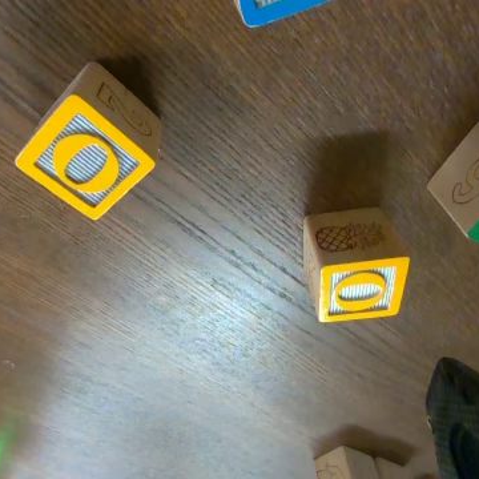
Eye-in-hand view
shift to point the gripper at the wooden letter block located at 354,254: 59 millimeters to the right, then 2 millimeters up.
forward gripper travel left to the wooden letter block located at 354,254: 61 millimeters.
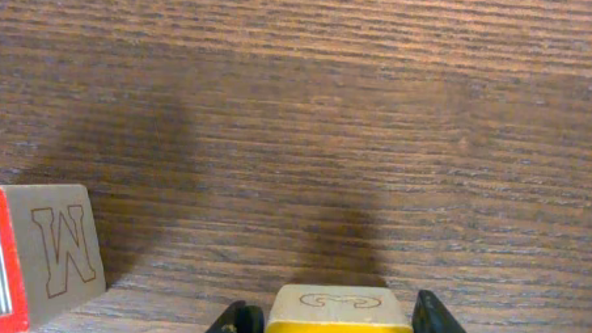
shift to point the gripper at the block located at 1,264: 65 millimeters to the left, then 17 millimeters up.
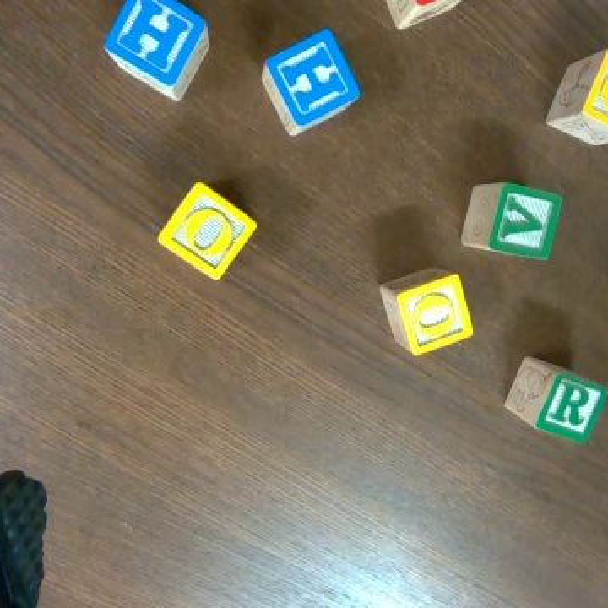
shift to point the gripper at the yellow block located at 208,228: 42 millimeters to the left, then 0 millimeters up.
